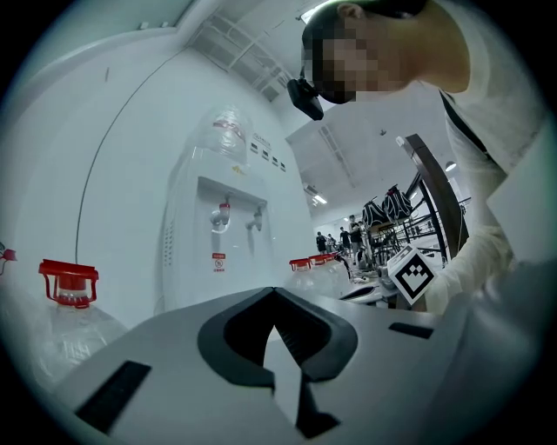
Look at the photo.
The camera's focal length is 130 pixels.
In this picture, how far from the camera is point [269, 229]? 43.7cm
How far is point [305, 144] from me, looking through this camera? 330.6cm
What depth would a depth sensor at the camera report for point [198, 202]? 28.5cm
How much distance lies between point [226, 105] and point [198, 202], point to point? 61.2cm
